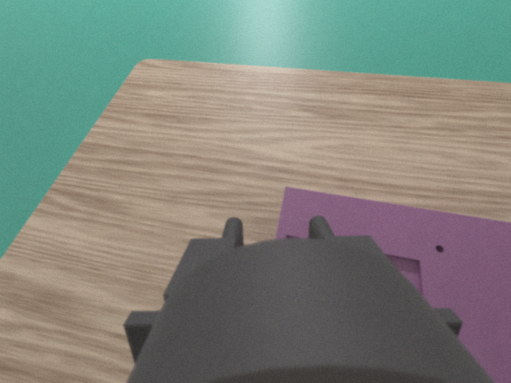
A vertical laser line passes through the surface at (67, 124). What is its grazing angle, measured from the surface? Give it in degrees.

90

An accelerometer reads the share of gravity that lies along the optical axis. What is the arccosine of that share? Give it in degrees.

30

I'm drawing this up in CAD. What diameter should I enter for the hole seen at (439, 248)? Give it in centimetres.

0.5

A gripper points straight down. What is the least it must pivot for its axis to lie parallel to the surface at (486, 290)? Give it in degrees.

90

